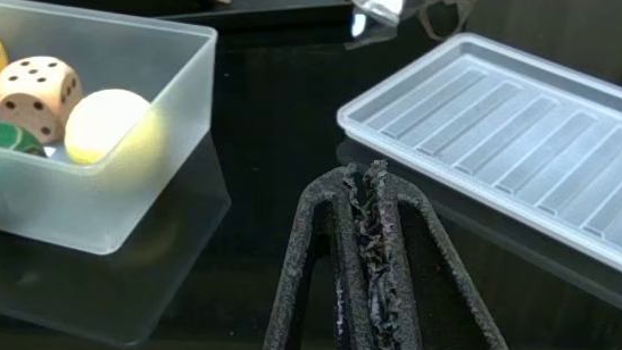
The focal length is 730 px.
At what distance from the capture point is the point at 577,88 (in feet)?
1.951

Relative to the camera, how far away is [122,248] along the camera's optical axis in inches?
18.25

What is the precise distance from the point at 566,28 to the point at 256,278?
1.374ft

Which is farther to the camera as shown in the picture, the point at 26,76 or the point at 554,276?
the point at 26,76

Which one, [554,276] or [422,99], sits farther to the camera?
[422,99]

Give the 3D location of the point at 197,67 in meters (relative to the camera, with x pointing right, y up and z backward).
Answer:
(-0.077, 0.074, -0.510)

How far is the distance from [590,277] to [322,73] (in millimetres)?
286

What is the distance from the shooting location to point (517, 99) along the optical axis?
593 mm

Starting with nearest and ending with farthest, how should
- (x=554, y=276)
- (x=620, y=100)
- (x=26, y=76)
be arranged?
(x=554, y=276), (x=26, y=76), (x=620, y=100)

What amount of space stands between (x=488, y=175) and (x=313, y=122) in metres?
0.141

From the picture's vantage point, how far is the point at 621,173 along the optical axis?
1.710ft

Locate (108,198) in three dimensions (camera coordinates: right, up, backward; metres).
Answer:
(-0.119, -0.013, -0.434)

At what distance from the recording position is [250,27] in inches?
27.09

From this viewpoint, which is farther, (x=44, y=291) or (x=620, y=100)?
(x=620, y=100)

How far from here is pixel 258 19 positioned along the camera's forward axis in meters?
0.685

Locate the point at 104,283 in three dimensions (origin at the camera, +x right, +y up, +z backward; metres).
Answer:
(-0.124, -0.065, -0.440)

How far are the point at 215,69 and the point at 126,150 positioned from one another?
0.715 ft

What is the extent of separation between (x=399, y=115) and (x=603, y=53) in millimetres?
215

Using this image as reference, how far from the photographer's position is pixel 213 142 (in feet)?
1.820

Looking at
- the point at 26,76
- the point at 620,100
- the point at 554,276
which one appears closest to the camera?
the point at 554,276

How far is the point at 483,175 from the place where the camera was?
1.703ft

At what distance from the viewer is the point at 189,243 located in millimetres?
468

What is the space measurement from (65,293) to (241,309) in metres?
0.107
